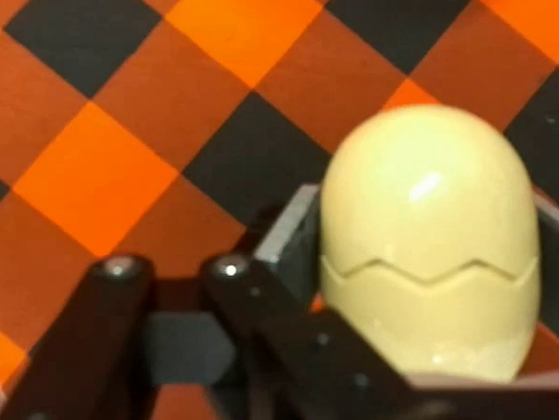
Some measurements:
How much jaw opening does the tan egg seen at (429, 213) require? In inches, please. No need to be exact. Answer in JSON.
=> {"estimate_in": 2}
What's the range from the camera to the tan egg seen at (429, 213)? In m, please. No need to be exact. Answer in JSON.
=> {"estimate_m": 0.14}
